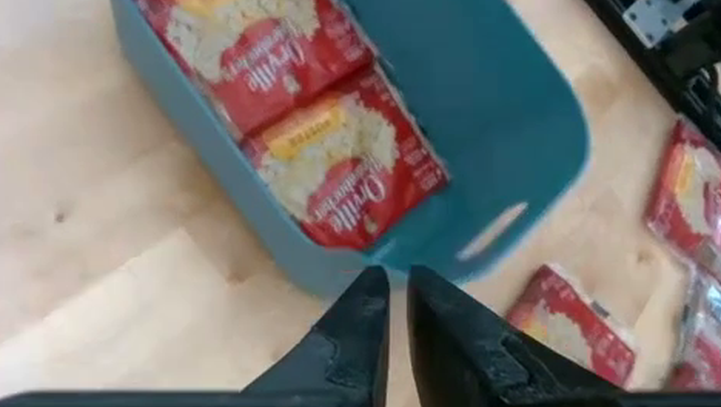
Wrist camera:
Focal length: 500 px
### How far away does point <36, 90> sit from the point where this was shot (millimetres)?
277 mm.

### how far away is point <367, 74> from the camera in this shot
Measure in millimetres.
357 mm.

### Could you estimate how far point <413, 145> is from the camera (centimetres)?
35.9 cm.

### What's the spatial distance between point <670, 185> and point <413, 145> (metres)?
0.306 m.

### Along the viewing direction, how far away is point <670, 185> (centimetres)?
49.8 cm.

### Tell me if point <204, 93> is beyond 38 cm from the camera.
No.

